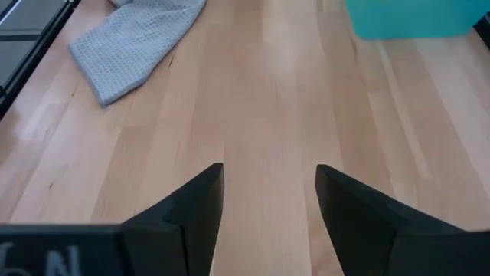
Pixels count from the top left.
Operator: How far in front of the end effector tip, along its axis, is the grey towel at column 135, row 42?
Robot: Looks like 34.9 centimetres.
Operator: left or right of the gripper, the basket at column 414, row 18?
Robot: Right, no doubt.
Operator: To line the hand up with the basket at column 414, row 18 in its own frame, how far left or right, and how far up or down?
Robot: Move 23.7 centimetres right and 9.3 centimetres up.
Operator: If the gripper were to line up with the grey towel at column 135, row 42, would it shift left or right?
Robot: Left, judging by the image.
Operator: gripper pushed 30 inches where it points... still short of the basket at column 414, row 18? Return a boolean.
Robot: false
